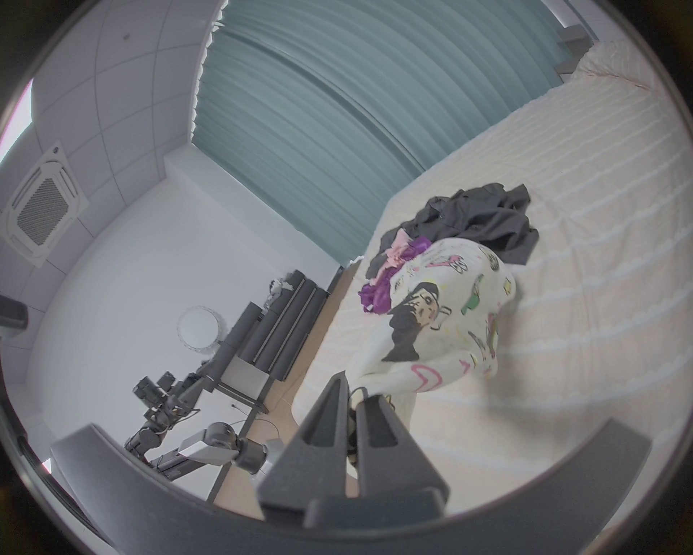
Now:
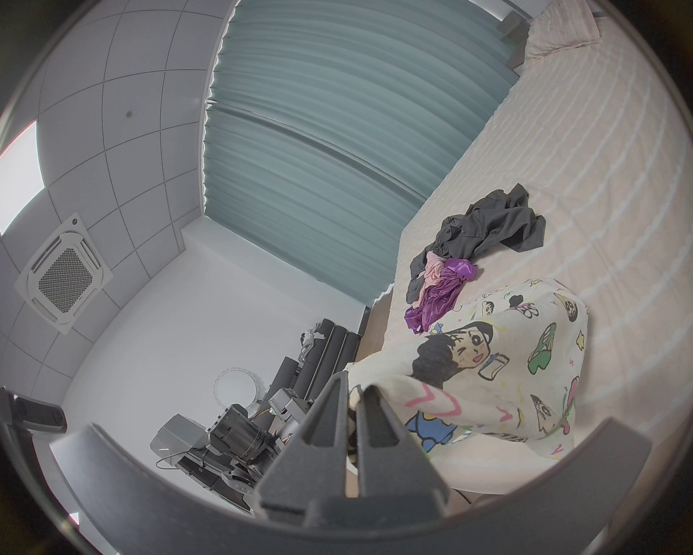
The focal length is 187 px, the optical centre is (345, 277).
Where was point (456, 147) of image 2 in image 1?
[472, 126]
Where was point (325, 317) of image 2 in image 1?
[297, 268]
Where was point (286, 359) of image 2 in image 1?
[250, 304]
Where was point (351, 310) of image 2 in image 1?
[324, 266]
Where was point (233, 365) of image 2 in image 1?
[198, 303]
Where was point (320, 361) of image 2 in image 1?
[284, 311]
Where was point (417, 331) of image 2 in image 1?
[367, 310]
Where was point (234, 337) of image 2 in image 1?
[202, 275]
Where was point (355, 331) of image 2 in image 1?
[324, 287]
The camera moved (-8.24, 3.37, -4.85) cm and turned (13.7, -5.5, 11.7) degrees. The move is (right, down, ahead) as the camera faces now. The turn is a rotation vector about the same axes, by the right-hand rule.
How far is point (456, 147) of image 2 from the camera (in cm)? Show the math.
Match in image 1: (472, 126)
Lens distortion: too large to triangulate
Estimated depth ≈ 113.3 cm
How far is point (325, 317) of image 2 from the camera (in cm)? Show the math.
Match in image 1: (297, 268)
Lens distortion: small
With the camera's turn undone = (297, 268) rotated by (-13.7, 5.5, -11.7) degrees = (319, 321)
Disparity in x = 319 − 325 = -6 px, too small to triangulate
Estimated depth ≈ 230.5 cm
